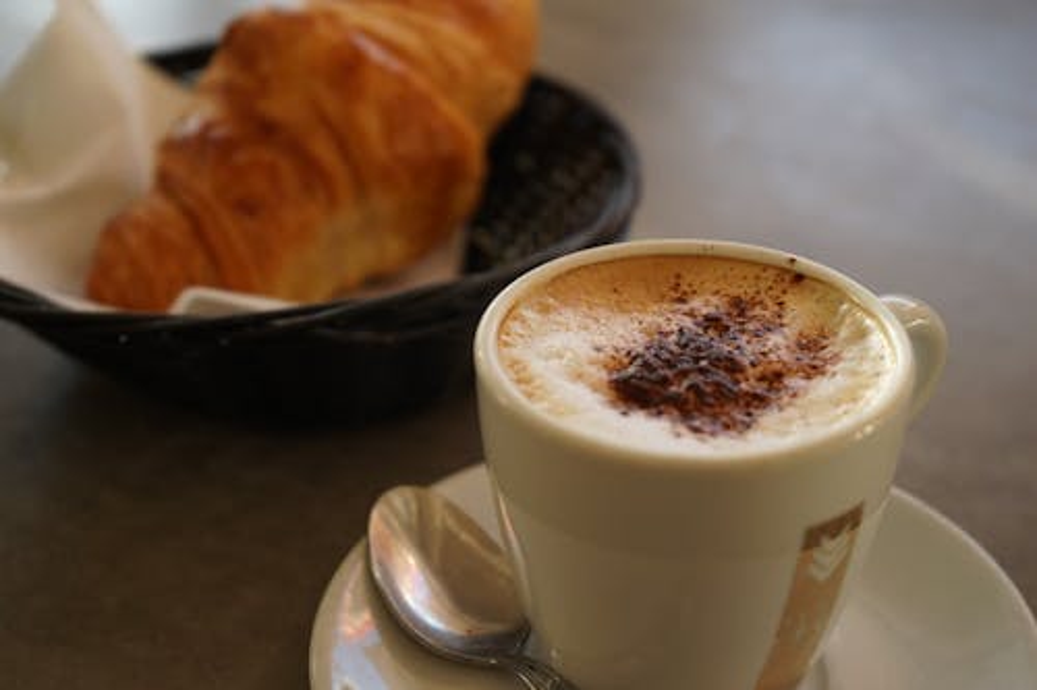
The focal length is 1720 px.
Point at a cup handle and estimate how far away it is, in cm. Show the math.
Pixel: (921, 345)
Opposite edges: (911, 297), (923, 407)
Apparent size = sqrt((923 - 911)^2 + (407 - 297)^2) = 111 px
True size: about 2.2 cm
Depth = focal length * true size / apparent size = 1720 * 2.2 / 111 = 34.1 cm
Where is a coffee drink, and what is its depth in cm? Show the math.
Pixel: (693, 351)
Opposite edges: (498, 342), (892, 359)
Apparent size = sqrt((892 - 498)^2 + (359 - 342)^2) = 394 px
True size: about 7.7 cm
Depth = focal length * true size / apparent size = 1720 * 7.7 / 394 = 33.6 cm
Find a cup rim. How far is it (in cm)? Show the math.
Pixel: (668, 454)
Opposite edges: (473, 342), (913, 371)
Apparent size = sqrt((913 - 473)^2 + (371 - 342)^2) = 441 px
True size: about 8.1 cm
Depth = focal length * true size / apparent size = 1720 * 8.1 / 441 = 31.6 cm
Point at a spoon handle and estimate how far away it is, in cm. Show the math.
Pixel: (538, 674)
Opposite edges: (509, 659), (575, 688)
Apparent size = sqrt((575 - 509)^2 + (688 - 659)^2) = 72 px
True size: about 1.5 cm
Depth = focal length * true size / apparent size = 1720 * 1.5 / 72 = 35.8 cm
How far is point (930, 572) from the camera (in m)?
0.362
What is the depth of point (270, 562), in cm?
40.5
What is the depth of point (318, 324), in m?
0.401
